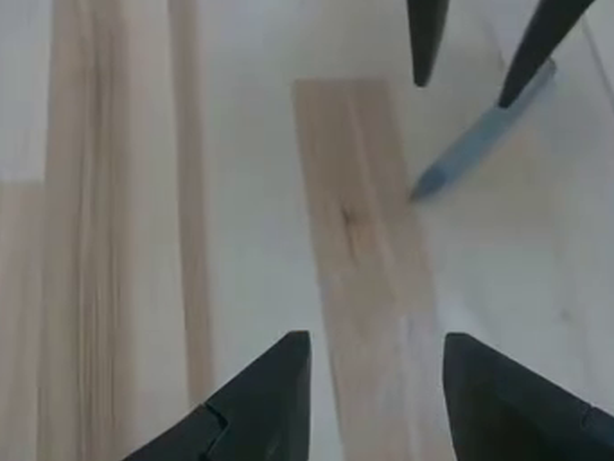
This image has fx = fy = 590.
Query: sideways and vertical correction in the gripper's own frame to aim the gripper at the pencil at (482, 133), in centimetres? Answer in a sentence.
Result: To line the gripper up with the pencil at (482, 133) in its own frame, it should move 4.9cm to the right and 2.1cm up.
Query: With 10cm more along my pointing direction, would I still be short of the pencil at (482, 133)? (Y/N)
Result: Y
